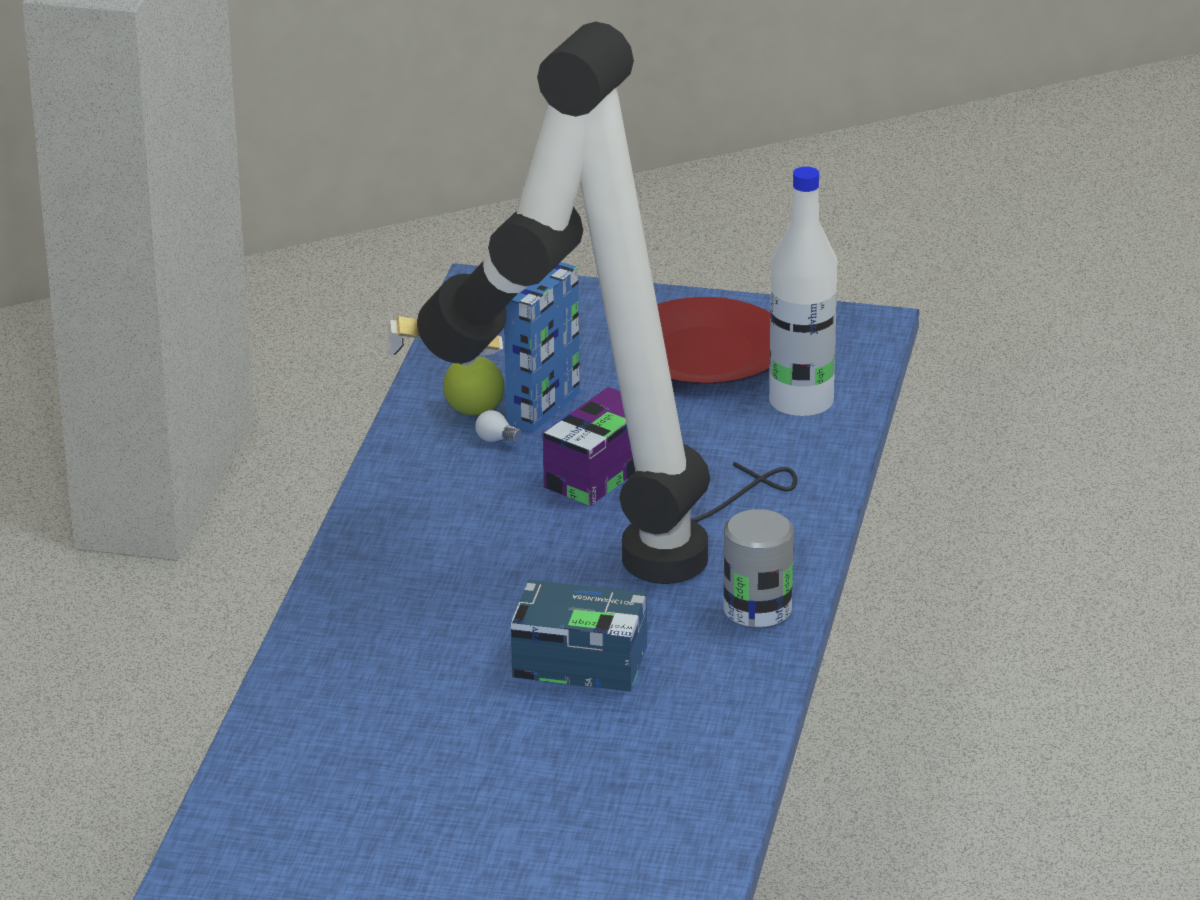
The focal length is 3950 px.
the can at <758, 568> depth value = 420 cm
estimated depth of the bottle at <803, 307> = 454 cm
distance from camera to the box at <589, 450> = 442 cm
depth to the surface at <534, 353> = 454 cm
